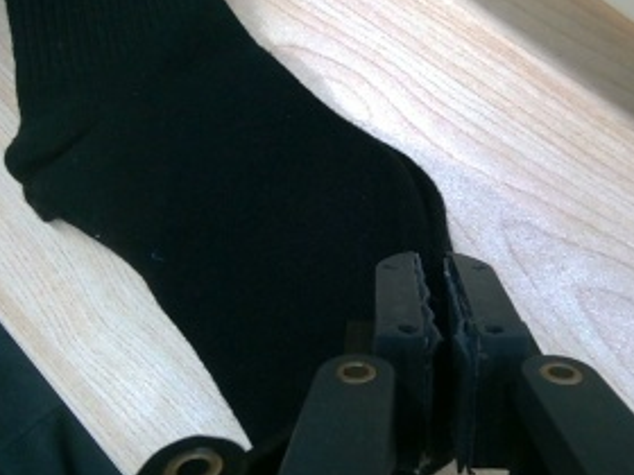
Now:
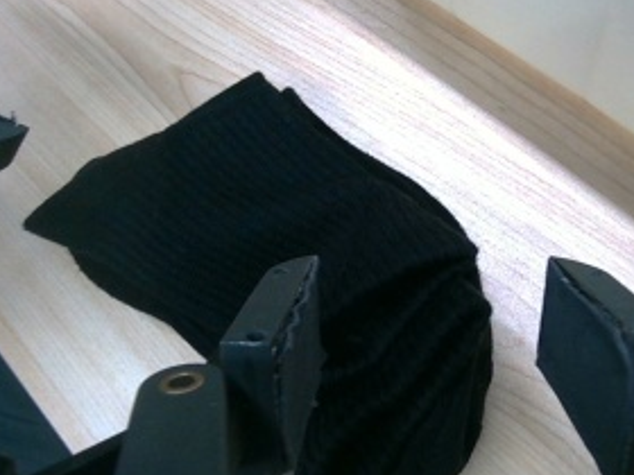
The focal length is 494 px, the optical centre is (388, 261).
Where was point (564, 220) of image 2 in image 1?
[419, 12]
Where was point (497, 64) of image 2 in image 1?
out of view
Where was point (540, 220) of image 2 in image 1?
[396, 13]
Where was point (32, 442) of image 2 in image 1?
out of view
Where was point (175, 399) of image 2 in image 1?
on the gripper
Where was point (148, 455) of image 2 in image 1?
on the gripper
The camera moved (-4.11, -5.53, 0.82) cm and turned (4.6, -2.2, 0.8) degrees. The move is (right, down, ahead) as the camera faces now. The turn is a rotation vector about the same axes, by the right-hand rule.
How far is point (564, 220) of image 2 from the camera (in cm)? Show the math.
Same point in image 1: (419, 12)
Lens distortion: small
Without the rotation = (419, 12) rotated by (-4.6, 2.2, -0.8) degrees = (434, 59)
Disparity in y = 59 - 220 = -161 px
Pixels from centre = 59 - 261 = -202 px
Depth = (focal length * move down - pixels from centre * move ahead) / disparity = (494 * (-5.53) - (-202) * 0.82) / (-161) = (-2731.82 - (-165.64)) / (-161) = -2566.18 / (-161) = 15.9 cm
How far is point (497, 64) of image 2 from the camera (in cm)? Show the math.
Same point in image 1: out of view, so can't triangulate
Depth: about 17.5 cm
